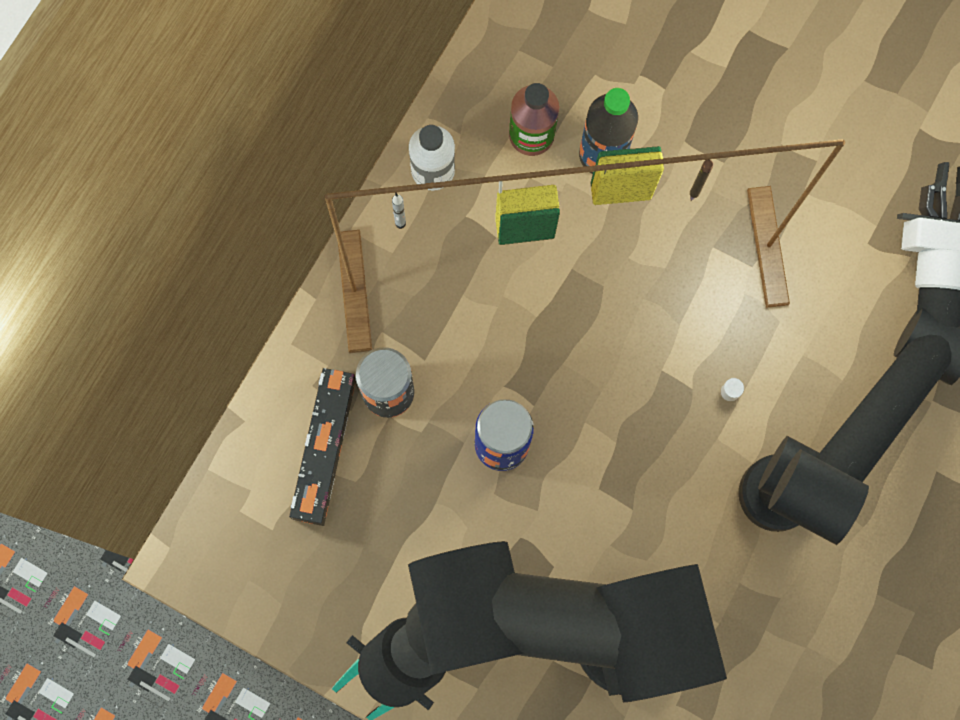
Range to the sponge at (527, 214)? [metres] 1.57
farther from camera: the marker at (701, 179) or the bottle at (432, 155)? bottle
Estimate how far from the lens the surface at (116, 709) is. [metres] 2.68
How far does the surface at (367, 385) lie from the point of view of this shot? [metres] 1.76
